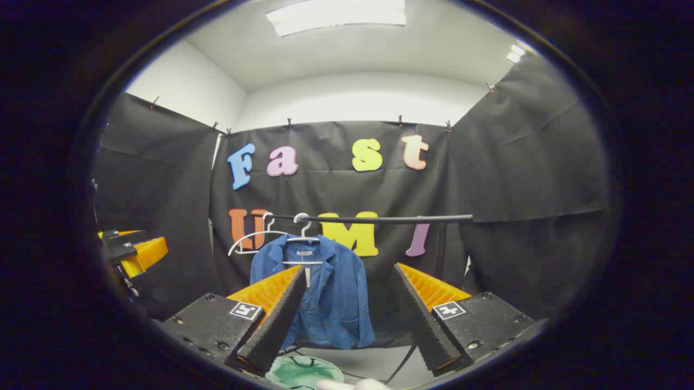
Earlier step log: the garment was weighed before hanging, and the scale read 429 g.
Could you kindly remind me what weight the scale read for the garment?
The scale read 429 g.
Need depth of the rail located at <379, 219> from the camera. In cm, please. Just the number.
45.7
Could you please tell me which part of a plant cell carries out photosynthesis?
The chloroplast
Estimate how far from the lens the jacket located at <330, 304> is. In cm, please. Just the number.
53.9
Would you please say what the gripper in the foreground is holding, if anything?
Nothing, its jaws are empty
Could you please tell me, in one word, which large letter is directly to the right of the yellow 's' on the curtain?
t
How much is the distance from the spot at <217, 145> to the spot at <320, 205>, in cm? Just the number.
106.0
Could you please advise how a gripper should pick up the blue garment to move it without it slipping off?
Grip its hanger near the hook
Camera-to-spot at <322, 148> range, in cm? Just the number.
111.3
